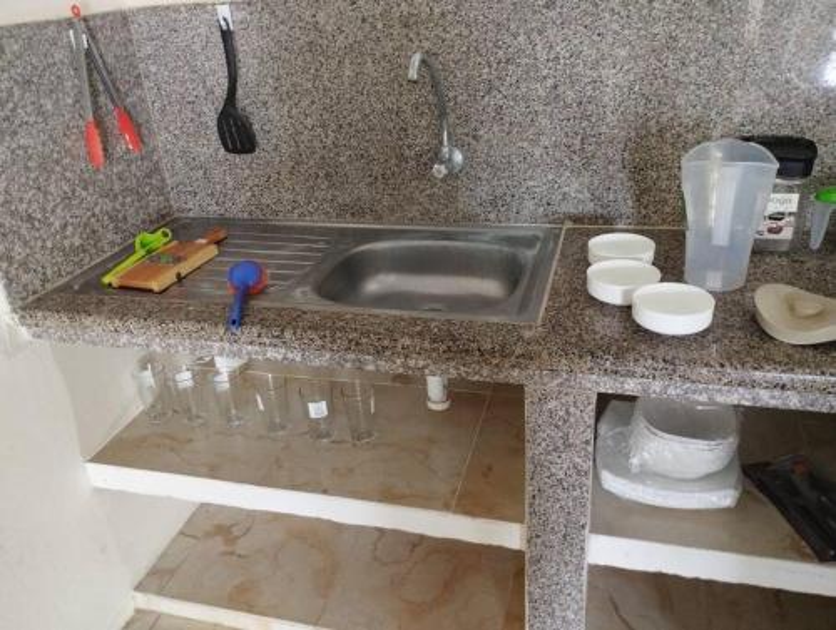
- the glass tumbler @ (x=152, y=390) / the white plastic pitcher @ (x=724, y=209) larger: white plastic pitcher
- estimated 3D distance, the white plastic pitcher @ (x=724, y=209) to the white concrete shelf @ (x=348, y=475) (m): 0.82
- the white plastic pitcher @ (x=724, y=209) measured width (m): 0.13
